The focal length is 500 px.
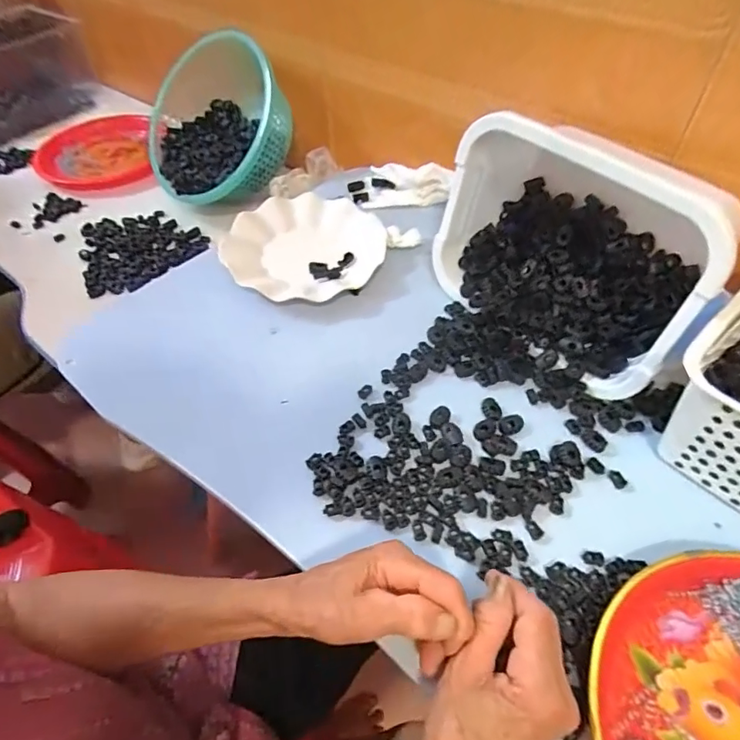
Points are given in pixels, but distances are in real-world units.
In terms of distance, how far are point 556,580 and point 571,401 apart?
16.8 centimetres

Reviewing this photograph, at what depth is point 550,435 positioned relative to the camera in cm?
44.9

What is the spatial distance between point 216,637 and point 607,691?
0.855 ft

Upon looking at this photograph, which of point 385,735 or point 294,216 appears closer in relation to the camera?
point 385,735

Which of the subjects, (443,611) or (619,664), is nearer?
(443,611)

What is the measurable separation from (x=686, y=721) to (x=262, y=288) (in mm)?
508

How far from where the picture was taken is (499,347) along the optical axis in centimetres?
50.2

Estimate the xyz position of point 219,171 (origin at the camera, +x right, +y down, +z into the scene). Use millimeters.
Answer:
(-228, -300, 754)

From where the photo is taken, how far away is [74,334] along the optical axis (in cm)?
64.2

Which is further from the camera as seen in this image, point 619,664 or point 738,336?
point 738,336

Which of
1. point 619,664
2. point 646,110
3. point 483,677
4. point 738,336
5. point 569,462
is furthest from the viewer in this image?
point 646,110

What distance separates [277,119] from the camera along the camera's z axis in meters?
0.763

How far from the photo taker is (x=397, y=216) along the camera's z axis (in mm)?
672

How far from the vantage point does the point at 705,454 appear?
383 millimetres

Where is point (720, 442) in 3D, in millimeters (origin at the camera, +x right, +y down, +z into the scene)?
(255, 52, 363)

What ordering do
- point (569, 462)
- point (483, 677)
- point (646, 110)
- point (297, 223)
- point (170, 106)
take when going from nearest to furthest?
point (483, 677) < point (569, 462) < point (646, 110) < point (297, 223) < point (170, 106)

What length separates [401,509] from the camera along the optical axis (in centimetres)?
40.8

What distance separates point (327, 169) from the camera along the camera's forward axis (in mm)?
755

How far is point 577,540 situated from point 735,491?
12.5cm

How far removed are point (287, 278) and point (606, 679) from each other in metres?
0.469

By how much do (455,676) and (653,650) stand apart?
0.495ft

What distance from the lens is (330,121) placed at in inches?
33.25

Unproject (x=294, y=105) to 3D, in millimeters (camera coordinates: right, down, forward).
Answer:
(-127, -446, 841)
